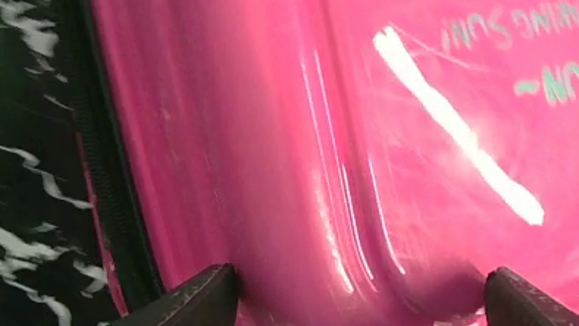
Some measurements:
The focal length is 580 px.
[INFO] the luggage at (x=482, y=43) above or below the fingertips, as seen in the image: Above
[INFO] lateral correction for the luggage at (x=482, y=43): Right
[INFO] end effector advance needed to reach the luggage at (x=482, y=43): 53 millimetres
